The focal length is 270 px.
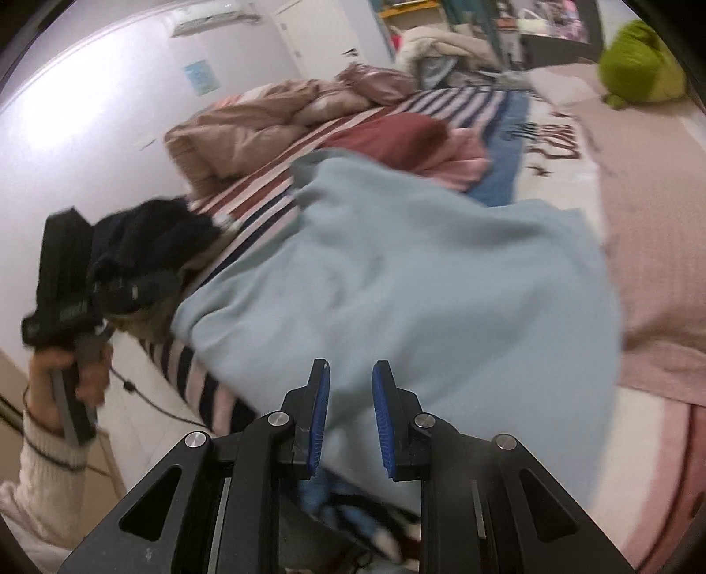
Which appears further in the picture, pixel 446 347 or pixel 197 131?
pixel 197 131

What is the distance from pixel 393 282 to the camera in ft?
0.623

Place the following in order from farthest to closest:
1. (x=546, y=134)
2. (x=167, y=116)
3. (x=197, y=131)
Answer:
(x=167, y=116)
(x=197, y=131)
(x=546, y=134)

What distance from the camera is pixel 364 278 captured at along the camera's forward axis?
209mm

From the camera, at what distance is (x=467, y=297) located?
6.25 inches

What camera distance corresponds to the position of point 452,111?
0.593m

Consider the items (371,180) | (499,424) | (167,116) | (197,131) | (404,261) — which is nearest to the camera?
(499,424)

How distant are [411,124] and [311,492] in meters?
0.379

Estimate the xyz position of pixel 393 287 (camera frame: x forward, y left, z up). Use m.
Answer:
(0.187, -0.032, 0.009)

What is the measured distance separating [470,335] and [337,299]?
0.327 feet

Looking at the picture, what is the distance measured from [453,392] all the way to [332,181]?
0.253m

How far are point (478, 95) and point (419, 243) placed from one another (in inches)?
36.42

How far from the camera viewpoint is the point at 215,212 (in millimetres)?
600

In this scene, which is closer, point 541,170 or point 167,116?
point 541,170

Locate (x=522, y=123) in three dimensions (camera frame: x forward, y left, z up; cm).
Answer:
(41.0, -38.5, 39.0)

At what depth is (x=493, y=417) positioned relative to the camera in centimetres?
12.1

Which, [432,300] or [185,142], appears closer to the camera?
[432,300]

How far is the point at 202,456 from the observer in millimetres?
61

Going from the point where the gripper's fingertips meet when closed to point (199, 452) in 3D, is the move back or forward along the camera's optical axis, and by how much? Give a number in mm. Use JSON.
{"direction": "back", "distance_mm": 67}

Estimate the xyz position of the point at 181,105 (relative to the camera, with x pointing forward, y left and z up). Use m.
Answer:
(1.693, 1.553, 1.830)

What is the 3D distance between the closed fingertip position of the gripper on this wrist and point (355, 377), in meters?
0.027

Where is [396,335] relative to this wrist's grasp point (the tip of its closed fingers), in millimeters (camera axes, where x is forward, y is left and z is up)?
(31, -29, 16)

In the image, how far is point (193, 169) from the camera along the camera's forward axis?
65.6 cm

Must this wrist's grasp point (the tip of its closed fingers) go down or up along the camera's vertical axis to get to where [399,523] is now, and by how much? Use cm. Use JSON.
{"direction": "down", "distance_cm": 9.5}

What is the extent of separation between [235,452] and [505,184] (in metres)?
0.368

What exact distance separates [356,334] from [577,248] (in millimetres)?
181

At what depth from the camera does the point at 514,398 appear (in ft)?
0.399
